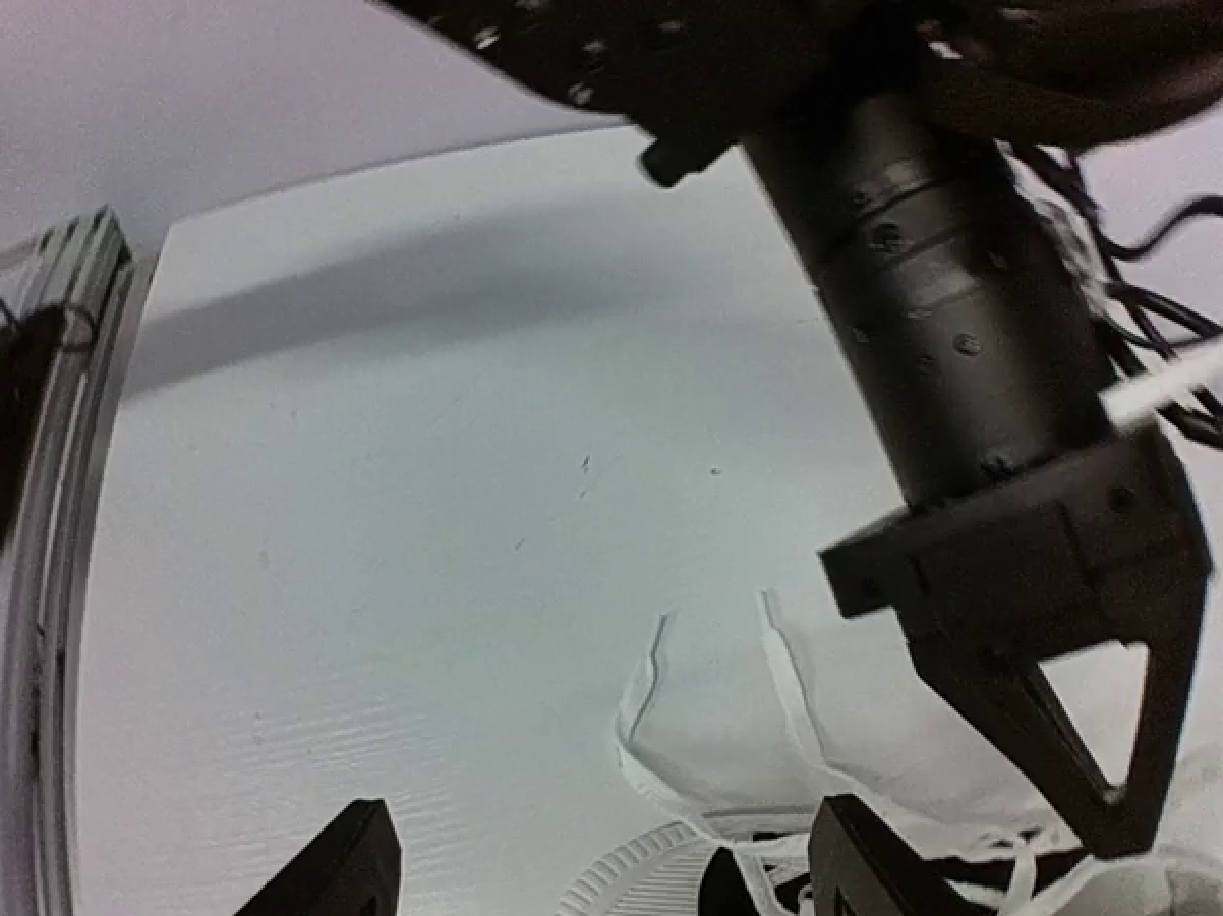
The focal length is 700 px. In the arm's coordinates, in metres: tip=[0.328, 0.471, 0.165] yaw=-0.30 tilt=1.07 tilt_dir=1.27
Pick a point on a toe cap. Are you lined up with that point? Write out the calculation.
Toe cap: pixel (654, 910)
Going straight down, the gripper lands at: (603, 878)
Gap right in the image ≈ 0.016 m
Gap up in the image ≈ -0.012 m
Image right, in the arm's axes = (cos(yaw), sin(yaw)) = (cos(-0.30), sin(-0.30)) = (0.955, -0.296)
Image up, in the arm's axes = (-sin(yaw), cos(yaw)) = (0.296, 0.955)
Move = gap right · image right + gap up · image up = 0.016 · (0.955, -0.296) + (-0.012) · (0.296, 0.955) = (0.012, -0.016) m
Target = tip + move = (0.328, 0.471) + (0.012, -0.016) = (0.340, 0.455) m
Distance to move = √(0.012² + (-0.016)²) = 0.02000 m
Lined up (within 0.02 m)? 0.02000 ≥ 0.02, so no
